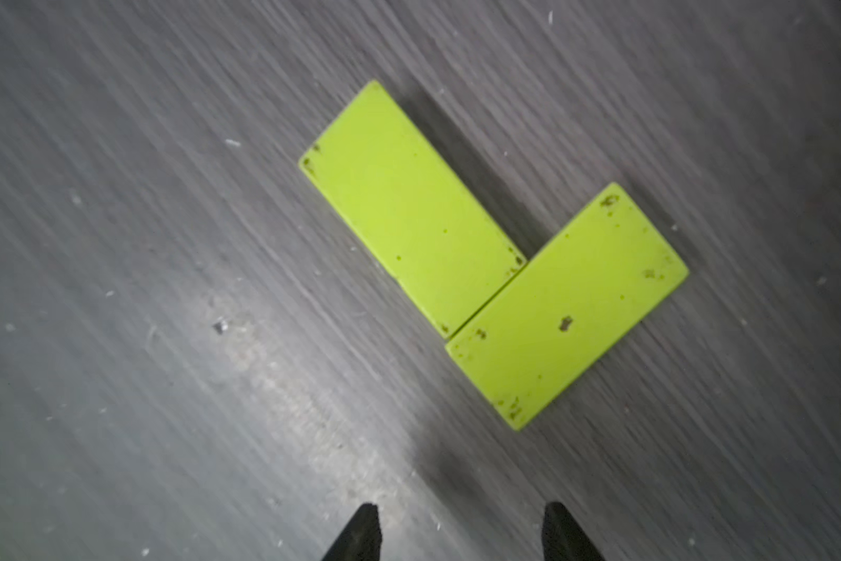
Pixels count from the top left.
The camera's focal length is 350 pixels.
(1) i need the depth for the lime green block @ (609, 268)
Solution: 9.1 cm
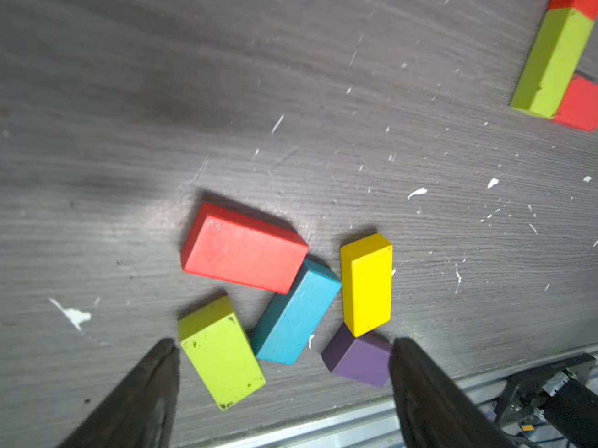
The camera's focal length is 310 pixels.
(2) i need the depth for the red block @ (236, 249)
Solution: 14.9 cm
